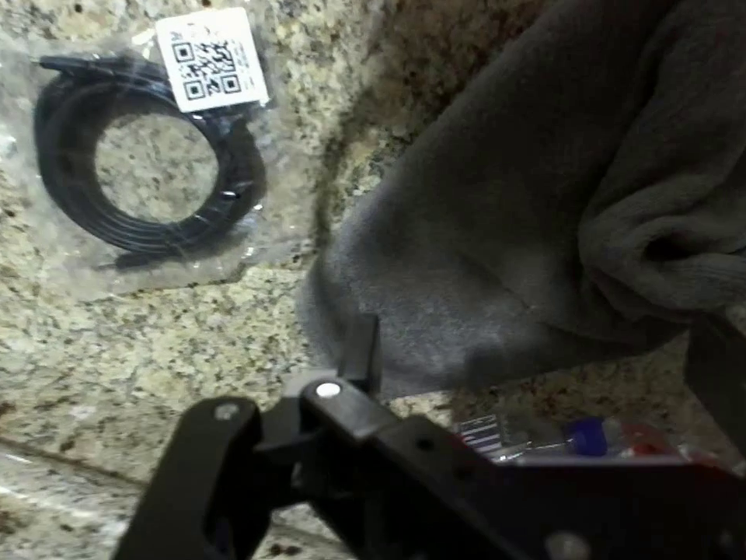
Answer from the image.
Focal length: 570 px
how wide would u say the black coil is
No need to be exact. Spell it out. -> Fourteen centimetres
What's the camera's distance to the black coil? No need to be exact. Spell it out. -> Thirty-three centimetres
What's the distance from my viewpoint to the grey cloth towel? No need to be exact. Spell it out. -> Thirty-six centimetres
